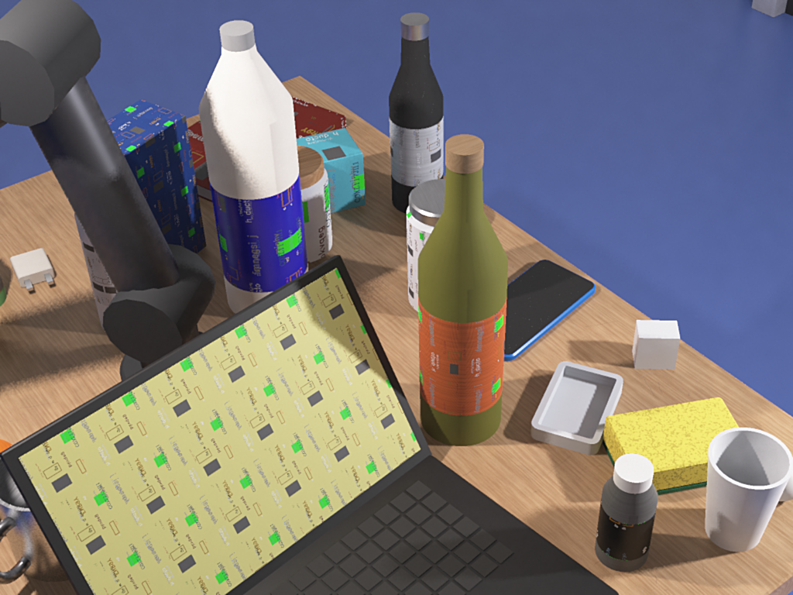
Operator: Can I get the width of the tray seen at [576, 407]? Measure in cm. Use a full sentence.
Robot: A grasp on the tray seen at [576, 407] requires a jaw opening of about 6.1 cm.
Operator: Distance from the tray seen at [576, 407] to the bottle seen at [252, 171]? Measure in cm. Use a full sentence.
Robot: Measured in 3D, the distance from the bottle seen at [252, 171] to the tray seen at [576, 407] is 37.6 cm.
